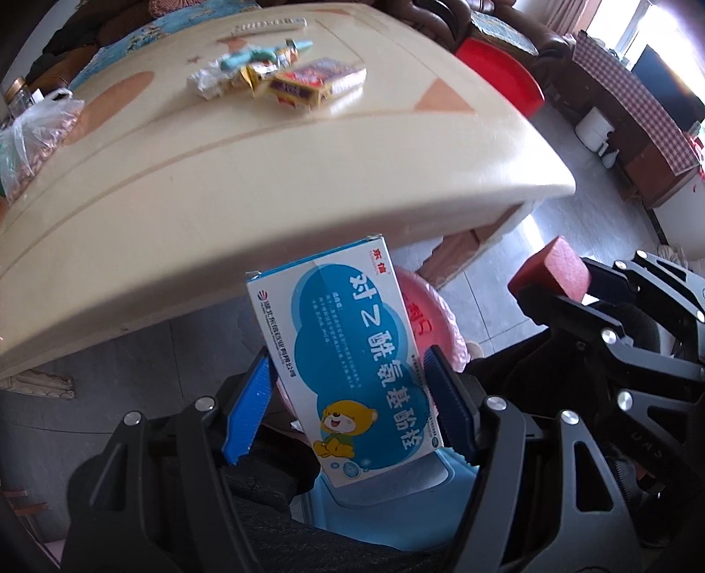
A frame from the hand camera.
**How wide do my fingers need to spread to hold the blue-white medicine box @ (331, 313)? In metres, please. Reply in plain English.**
The real width of the blue-white medicine box @ (331, 313) is roughly 0.058 m.

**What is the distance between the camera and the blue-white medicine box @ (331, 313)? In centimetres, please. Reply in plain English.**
The blue-white medicine box @ (331, 313) lies at roughly 10.7 cm from the camera.

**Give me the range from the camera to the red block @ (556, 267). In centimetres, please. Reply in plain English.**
The red block @ (556, 267) appears at a camera distance of 9.4 cm.

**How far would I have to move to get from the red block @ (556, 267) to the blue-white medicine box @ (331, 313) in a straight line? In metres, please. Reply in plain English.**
The segment joining the red block @ (556, 267) and the blue-white medicine box @ (331, 313) has a length of 0.101 m.

